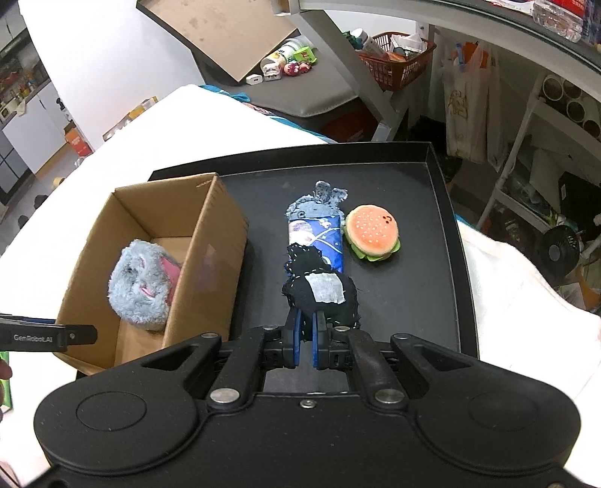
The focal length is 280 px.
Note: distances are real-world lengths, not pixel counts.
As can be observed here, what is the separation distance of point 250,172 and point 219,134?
147mm

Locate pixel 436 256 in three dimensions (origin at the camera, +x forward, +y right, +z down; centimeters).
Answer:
(27.2, 13.4, 0.8)

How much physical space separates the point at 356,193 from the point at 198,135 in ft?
1.118

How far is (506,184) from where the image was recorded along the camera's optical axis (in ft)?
1.692

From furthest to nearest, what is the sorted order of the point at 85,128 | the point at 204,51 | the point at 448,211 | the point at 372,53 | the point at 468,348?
the point at 85,128
the point at 204,51
the point at 372,53
the point at 448,211
the point at 468,348

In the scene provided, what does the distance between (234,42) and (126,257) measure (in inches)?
27.47

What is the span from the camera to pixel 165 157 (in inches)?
18.18

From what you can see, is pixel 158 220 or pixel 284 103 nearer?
pixel 158 220

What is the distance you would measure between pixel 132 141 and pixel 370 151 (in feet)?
1.845

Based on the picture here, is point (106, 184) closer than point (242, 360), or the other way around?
point (242, 360)

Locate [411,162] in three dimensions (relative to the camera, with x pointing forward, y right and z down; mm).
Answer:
(343, 137, -114)

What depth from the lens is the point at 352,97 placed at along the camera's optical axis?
54.4 centimetres

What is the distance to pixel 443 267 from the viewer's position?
0.264 metres

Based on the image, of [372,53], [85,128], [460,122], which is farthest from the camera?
[85,128]

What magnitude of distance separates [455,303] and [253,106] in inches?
19.84

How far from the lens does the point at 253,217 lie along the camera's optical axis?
33.8 cm

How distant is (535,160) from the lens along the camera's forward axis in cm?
49.4

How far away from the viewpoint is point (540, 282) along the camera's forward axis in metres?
0.225

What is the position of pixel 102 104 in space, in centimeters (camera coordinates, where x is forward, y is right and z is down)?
(108.8, -114.5, -80.0)

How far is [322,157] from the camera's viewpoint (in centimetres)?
35.4

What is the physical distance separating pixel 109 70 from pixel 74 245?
51.58 inches

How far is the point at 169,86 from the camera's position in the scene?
1298mm

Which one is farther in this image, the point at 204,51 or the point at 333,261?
the point at 204,51
